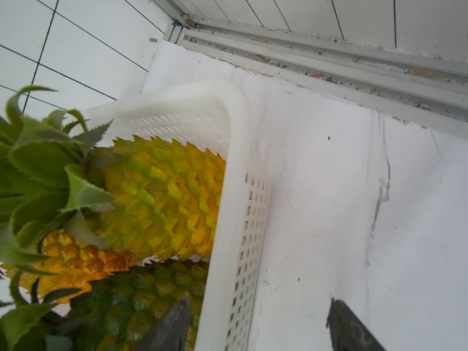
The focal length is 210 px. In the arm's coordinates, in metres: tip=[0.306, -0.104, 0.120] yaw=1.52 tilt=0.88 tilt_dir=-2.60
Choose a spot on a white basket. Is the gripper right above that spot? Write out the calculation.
White basket: pixel (199, 114)
Spot straight below the gripper: (329, 279)
Error right in the picture ≈ -0.060 m
Error up in the picture ≈ 0.114 m
Picture right, in the arm's axes = (cos(yaw), sin(yaw)) = (cos(1.52), sin(1.52)) = (0.051, 0.999)
Picture up, in the arm's axes = (-sin(yaw), cos(yaw)) = (-0.999, 0.051)
Move = error right × picture right + error up × picture up = -0.060 × (0.051, 0.999) + 0.114 × (-0.999, 0.051) = (-0.117, -0.054) m
New position = tip + move = (0.306, -0.104) + (-0.117, -0.054) = (0.189, -0.158) m
Distance to move = √((-0.117)² + (-0.054)²) = 0.129 m
Lined up (within 0.02 m)? 0.129 ≥ 0.02, so no
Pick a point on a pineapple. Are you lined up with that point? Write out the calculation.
Pineapple: pixel (78, 263)
Spot straight below the gripper: (329, 279)
Error right in the picture ≈ -0.137 m
Error up in the picture ≈ 0.013 m
Picture right, in the arm's axes = (cos(yaw), sin(yaw)) = (cos(1.52), sin(1.52)) = (0.051, 0.999)
Picture up, in the arm's axes = (-sin(yaw), cos(yaw)) = (-0.999, 0.051)
Move = error right × picture right + error up × picture up = -0.137 × (0.051, 0.999) + 0.013 × (-0.999, 0.051) = (-0.020, -0.136) m
New position = tip + move = (0.306, -0.104) + (-0.020, -0.136) = (0.286, -0.240) m
Distance to move = √((-0.020)² + (-0.136)²) = 0.137 m
Lined up (within 0.02 m)? 0.137 ≥ 0.02, so no
